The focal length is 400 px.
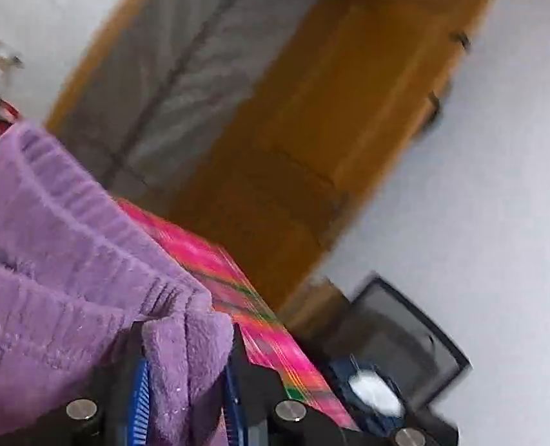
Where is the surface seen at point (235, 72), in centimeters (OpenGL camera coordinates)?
(-17.8, 76.0, -189.6)

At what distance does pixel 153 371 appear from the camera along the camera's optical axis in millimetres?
92

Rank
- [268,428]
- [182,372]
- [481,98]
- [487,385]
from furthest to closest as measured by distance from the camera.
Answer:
[481,98], [487,385], [182,372], [268,428]

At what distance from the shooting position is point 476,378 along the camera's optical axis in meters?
1.019

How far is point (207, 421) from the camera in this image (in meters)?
0.102

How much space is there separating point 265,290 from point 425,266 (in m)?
0.547

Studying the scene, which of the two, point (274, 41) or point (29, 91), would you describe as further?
point (274, 41)

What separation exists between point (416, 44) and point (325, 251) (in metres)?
0.809

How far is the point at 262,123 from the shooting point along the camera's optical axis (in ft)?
5.817

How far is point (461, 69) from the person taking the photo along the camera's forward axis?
1413 millimetres

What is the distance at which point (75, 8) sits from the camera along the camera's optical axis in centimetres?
111.7

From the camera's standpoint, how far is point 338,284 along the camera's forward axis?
1.459 m

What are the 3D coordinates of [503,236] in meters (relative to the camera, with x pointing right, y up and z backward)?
(0.749, -0.039, -1.127)

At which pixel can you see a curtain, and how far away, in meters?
(191, 49), 1.707 meters

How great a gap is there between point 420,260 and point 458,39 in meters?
0.749

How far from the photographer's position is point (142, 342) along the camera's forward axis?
3.78 inches

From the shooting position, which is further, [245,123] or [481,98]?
[245,123]

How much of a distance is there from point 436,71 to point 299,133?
600 mm
